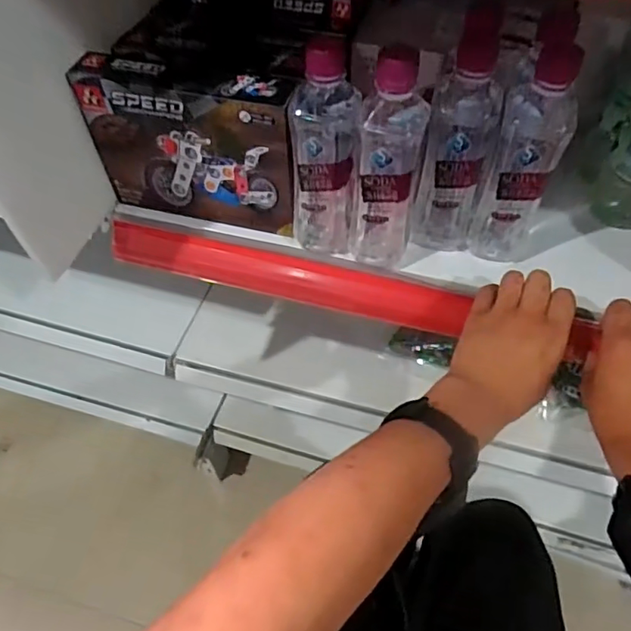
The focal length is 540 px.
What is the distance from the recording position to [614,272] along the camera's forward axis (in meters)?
0.516

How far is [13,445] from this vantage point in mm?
1254

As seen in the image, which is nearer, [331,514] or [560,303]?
[331,514]

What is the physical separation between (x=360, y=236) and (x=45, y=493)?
1.143m

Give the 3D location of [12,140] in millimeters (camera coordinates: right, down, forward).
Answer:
(-242, -140, 431)

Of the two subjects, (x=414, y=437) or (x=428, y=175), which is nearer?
(x=414, y=437)

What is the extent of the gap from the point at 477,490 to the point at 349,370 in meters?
0.357

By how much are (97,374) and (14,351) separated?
0.222m

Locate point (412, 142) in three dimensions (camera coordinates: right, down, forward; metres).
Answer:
(0.076, -0.136, 0.423)

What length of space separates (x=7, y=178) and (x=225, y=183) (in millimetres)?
184

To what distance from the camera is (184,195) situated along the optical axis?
21.53 inches

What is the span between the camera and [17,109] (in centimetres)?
42.9

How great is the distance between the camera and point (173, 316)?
0.852m

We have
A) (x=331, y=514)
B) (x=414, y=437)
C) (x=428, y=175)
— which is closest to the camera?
(x=331, y=514)

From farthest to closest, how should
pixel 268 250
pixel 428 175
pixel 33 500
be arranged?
pixel 33 500, pixel 268 250, pixel 428 175

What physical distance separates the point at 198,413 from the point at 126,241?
1.998 ft

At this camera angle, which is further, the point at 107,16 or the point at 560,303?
the point at 107,16

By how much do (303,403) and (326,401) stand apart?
0.037 meters

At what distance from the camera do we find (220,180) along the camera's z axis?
0.520 metres

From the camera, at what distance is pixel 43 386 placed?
51.28 inches

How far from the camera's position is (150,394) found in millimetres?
1217

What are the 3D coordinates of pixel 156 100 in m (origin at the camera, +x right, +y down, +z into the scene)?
(-0.137, -0.186, 0.465)

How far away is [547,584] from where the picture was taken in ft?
1.655
